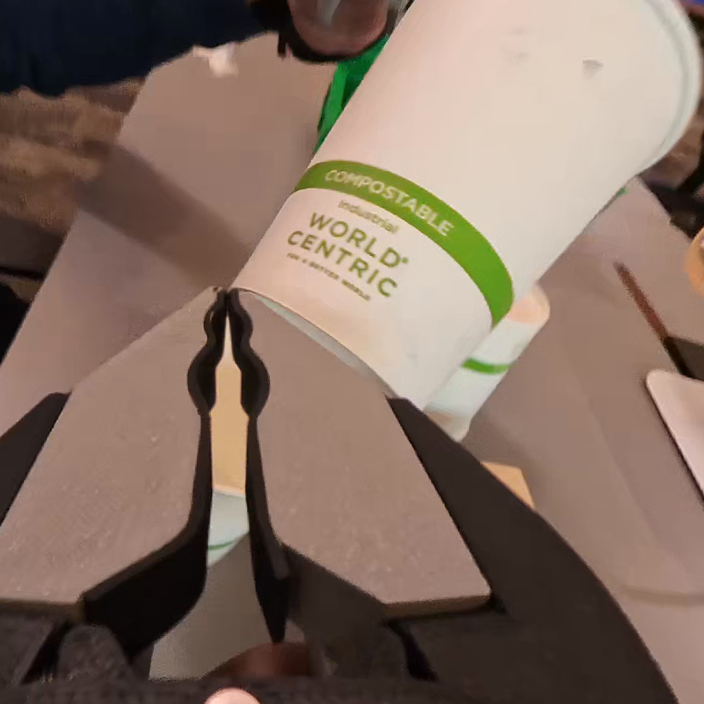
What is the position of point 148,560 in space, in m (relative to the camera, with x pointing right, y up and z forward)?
(-0.025, -0.026, 0.064)

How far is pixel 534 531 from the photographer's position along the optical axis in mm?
80

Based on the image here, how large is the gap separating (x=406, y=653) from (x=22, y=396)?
301mm

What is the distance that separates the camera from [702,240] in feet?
1.721

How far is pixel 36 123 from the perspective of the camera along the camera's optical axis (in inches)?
67.74

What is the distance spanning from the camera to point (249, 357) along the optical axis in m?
0.105

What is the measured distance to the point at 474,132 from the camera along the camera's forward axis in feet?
0.445

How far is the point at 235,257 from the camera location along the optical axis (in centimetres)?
45.5

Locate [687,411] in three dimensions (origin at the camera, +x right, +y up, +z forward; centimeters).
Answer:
(27.9, -5.2, 56.6)

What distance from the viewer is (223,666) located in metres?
0.251

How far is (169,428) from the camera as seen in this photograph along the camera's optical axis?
0.277ft

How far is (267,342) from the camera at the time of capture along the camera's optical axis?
110 mm

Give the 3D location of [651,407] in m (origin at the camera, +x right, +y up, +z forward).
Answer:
(0.247, -0.048, 0.556)
